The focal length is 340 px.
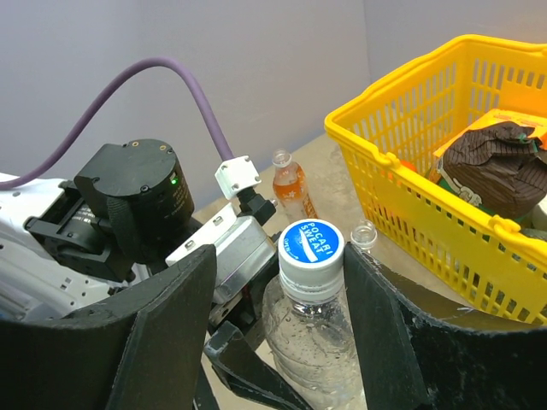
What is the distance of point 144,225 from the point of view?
22.1 cm

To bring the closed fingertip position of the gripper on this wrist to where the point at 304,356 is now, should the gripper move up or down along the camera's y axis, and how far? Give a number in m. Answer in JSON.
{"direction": "down", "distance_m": 0.057}

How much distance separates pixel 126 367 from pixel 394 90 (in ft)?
1.869

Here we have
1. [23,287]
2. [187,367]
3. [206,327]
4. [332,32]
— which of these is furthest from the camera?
[332,32]

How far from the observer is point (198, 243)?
0.170 metres

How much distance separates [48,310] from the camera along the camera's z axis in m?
0.735

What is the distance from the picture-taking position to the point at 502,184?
35.1 centimetres

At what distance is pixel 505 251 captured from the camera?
34.1cm

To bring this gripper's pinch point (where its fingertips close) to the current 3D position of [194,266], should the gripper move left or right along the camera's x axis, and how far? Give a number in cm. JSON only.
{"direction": "left", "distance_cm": 2.8}

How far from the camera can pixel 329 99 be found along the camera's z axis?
88.7 centimetres

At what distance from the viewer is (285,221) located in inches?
28.29

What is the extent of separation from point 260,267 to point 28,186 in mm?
260

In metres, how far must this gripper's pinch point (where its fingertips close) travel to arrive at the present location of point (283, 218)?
0.581

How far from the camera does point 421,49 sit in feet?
2.358

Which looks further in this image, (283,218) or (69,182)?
(283,218)

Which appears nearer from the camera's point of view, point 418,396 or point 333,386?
point 418,396

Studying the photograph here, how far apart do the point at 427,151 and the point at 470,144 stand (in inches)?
10.80

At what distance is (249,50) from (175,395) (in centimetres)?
73.8

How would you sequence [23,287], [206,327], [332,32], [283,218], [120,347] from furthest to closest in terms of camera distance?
1. [332,32]
2. [283,218]
3. [23,287]
4. [206,327]
5. [120,347]

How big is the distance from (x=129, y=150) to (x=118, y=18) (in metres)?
0.487

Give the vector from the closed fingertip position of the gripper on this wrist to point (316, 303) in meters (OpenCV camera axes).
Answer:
(0.018, 0.025, 0.004)

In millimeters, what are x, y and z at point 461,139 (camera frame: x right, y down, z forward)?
(219, -85, 402)

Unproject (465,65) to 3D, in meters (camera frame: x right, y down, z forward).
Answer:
(0.324, -0.253, 0.581)

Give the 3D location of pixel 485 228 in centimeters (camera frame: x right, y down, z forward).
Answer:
(20.0, 1.8, 32.3)

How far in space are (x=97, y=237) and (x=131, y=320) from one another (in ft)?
0.763

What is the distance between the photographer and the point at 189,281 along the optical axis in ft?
0.351

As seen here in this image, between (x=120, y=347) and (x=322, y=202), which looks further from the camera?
(x=322, y=202)
